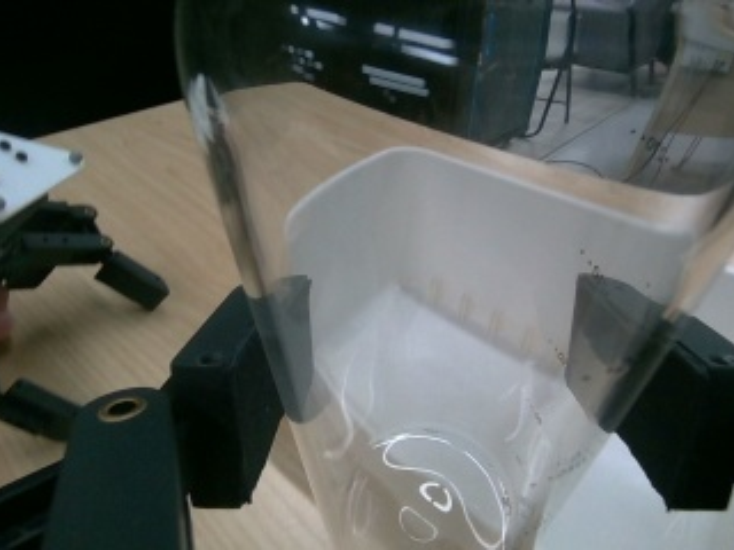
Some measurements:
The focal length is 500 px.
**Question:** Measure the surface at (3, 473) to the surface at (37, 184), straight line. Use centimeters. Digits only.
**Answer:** 13.7

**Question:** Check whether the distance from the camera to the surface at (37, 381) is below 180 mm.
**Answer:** Nope

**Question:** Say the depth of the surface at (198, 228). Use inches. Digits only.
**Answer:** 16.3

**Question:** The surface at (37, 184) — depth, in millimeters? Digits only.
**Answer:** 237

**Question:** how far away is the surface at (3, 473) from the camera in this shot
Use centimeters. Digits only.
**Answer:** 24.6

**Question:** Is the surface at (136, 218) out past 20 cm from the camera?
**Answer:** Yep

